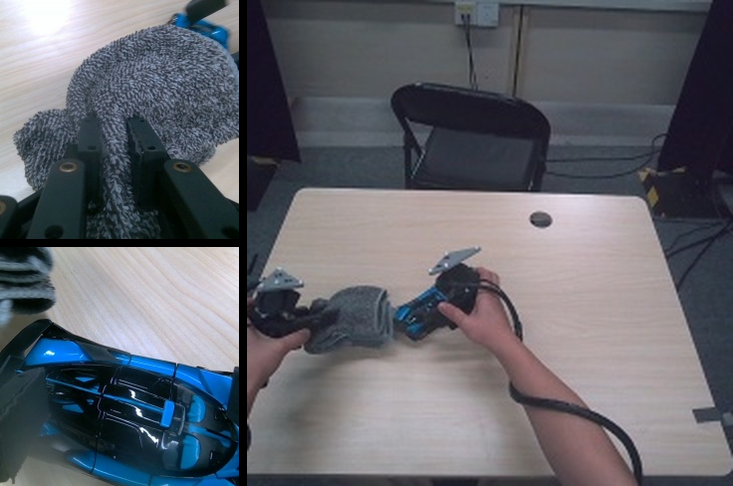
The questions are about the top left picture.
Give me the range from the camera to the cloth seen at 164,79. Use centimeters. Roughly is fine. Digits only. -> 11
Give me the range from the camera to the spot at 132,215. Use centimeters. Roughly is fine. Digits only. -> 8
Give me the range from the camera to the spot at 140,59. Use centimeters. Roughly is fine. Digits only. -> 12
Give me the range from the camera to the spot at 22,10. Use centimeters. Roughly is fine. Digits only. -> 24
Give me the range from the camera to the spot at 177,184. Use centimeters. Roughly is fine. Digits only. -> 6
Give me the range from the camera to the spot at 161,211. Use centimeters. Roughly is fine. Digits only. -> 8
